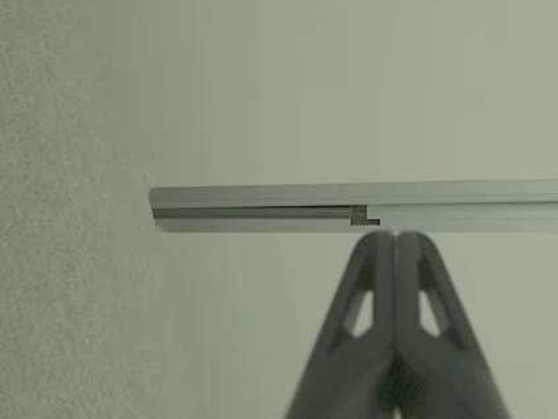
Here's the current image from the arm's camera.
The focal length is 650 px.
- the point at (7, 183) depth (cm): 28
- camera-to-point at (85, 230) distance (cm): 34
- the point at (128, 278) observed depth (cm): 39
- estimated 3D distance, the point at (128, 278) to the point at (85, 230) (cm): 6
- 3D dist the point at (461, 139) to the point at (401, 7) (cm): 15
